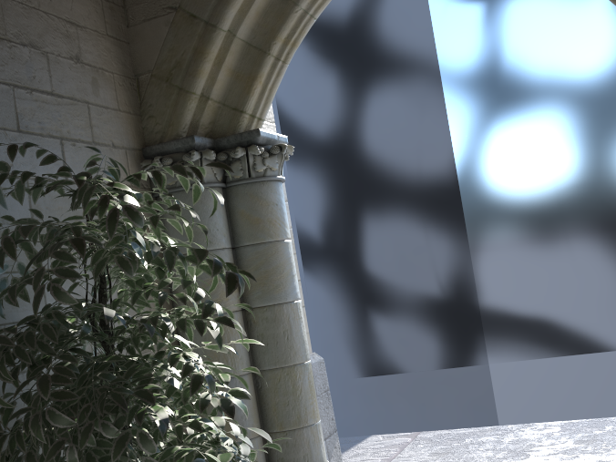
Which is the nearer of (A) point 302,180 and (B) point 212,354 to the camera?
(B) point 212,354

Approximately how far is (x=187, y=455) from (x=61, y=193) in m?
0.79

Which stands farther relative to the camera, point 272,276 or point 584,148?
point 584,148

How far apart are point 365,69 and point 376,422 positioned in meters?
5.34

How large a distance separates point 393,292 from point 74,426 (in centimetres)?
302

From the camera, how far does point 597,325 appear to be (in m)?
4.17

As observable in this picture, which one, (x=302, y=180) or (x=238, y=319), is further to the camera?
(x=302, y=180)

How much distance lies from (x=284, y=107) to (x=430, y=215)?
107 centimetres

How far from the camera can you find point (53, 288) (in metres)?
1.61

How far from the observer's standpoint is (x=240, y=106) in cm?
299

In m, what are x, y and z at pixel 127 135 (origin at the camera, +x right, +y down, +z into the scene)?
(-0.64, -0.34, 2.85)

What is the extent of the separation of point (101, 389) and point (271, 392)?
135 cm

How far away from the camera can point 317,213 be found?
4706 mm

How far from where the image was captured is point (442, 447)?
16.5 feet

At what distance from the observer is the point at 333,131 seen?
15.3 feet

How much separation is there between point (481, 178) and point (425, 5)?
989 mm

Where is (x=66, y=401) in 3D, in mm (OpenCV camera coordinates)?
(-494, 349, 1619)

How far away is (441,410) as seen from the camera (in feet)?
28.6

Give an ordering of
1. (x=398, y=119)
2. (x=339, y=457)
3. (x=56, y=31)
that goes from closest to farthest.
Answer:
(x=56, y=31), (x=339, y=457), (x=398, y=119)

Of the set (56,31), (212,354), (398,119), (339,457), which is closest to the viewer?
(56,31)

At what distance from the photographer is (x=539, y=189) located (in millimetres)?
4272

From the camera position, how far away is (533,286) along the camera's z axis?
4.28 m

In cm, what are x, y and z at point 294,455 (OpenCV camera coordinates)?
(-5, 82, 291)
